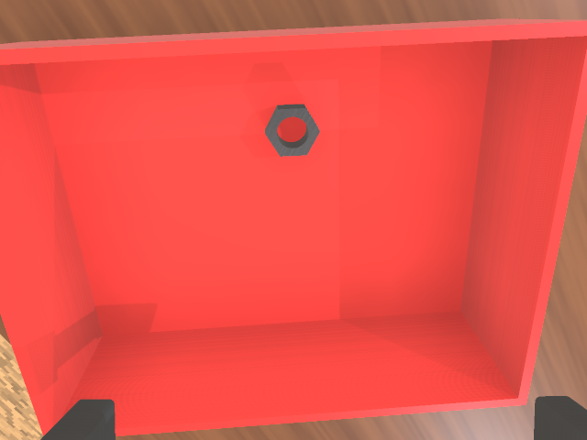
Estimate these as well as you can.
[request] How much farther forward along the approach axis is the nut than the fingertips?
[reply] 0.087 m.
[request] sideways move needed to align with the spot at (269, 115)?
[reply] 0.016 m left.
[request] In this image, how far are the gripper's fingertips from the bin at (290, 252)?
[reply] 0.116 m.
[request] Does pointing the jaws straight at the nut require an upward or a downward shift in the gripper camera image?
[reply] Up.
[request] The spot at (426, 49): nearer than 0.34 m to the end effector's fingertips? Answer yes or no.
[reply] Yes.
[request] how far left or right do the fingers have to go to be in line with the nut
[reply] 0.003 m left.
